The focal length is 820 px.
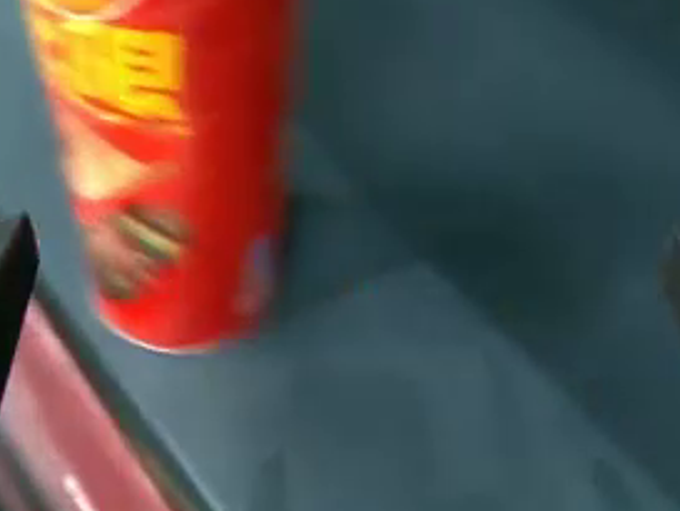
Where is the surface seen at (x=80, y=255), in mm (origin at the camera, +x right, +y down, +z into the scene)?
(-101, 0, 311)

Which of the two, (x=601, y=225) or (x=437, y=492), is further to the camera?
(x=601, y=225)

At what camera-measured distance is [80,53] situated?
19.5 centimetres

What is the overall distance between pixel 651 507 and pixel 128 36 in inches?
8.62

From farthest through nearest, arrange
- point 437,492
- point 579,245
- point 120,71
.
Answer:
1. point 579,245
2. point 437,492
3. point 120,71

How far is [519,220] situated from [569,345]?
5.9 centimetres

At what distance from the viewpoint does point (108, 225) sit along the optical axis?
23.8cm

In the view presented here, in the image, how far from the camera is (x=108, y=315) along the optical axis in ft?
0.922

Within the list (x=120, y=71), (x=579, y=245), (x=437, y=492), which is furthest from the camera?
(x=579, y=245)

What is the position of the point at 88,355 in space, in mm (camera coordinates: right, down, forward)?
(-88, 35, 280)

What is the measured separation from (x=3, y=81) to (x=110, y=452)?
18.9 centimetres

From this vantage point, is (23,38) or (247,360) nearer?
(247,360)

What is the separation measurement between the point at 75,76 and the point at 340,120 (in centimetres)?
17.3

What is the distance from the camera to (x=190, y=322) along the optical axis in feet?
0.886

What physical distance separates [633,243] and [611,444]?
0.302ft

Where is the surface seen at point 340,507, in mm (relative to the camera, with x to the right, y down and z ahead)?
(0, 81, 259)

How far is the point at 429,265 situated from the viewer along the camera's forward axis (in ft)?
1.046

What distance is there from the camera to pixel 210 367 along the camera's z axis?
28.4 cm

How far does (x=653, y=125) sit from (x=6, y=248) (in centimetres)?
32.8

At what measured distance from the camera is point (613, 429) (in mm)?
286

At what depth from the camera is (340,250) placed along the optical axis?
318 millimetres

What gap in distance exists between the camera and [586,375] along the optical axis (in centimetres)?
29.8

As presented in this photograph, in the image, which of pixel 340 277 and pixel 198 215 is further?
pixel 340 277
